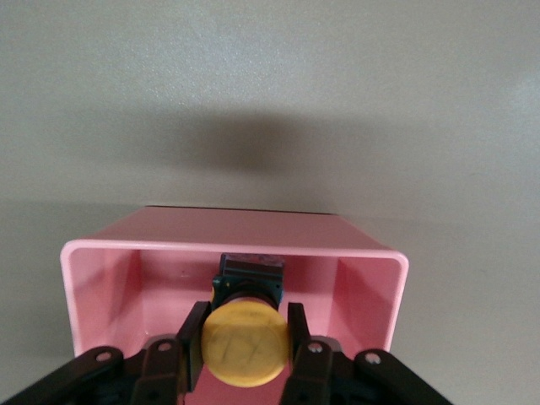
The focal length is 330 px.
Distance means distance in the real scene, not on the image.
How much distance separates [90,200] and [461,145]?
22.9 cm

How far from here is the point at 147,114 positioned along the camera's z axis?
7.14 inches

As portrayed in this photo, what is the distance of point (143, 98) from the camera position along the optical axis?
0.587 ft

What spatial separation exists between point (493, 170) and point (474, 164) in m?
0.01

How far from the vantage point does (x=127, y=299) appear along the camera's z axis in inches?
7.24

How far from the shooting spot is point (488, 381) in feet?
0.86

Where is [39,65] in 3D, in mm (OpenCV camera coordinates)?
(-122, -73, 170)

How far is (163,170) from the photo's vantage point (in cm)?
19.1

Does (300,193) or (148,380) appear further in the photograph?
(300,193)

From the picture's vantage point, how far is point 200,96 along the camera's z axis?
181 mm

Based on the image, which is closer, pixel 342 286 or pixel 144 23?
pixel 144 23

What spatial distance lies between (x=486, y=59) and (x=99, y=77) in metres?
0.22

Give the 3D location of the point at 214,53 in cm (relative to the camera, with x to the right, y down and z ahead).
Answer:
(-3.1, -8.1, 17.6)

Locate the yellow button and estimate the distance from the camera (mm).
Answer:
[245,344], 132 mm

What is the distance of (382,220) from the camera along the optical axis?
0.698 ft

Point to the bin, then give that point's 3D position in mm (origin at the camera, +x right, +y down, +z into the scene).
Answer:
[152, 278], at (-76, 48, 206)

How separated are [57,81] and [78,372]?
5.87 inches

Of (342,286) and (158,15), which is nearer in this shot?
(158,15)

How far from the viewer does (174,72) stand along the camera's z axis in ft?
0.58
